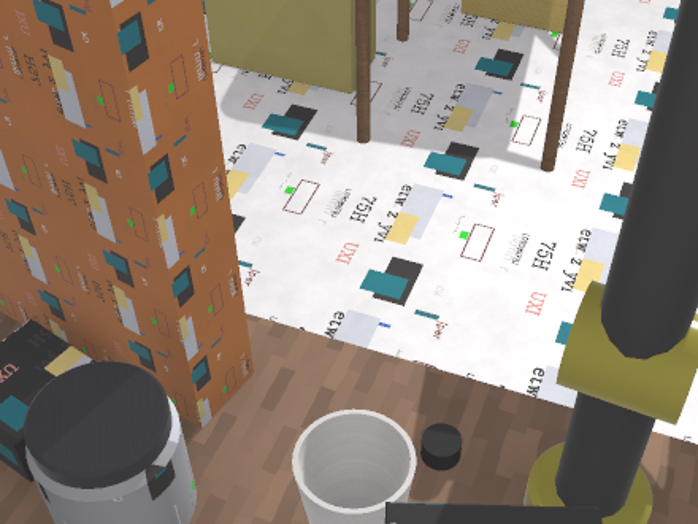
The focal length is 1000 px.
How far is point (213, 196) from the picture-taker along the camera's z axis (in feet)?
1.79

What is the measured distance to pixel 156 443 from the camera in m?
0.52

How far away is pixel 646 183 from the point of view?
400mm

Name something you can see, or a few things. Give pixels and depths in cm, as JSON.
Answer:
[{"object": "box", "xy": [57, 102], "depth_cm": 49.6}, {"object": "cup", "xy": [352, 477], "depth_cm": 57.5}, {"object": "jar", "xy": [110, 462], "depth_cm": 51.1}]

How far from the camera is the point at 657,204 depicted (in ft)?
1.31

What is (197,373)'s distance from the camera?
607mm

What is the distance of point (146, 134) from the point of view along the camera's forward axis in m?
0.48

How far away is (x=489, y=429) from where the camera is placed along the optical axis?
63.7 cm

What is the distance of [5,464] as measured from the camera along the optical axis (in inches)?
24.57
